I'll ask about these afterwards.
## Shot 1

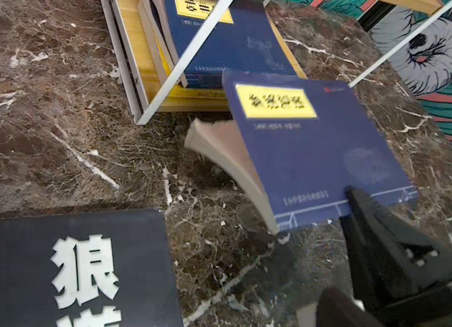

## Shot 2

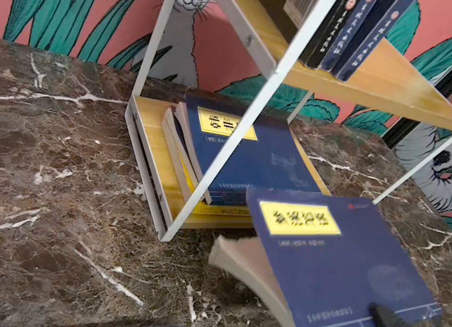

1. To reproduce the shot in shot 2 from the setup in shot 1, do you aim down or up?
Up.
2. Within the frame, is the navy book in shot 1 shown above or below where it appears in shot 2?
Above.
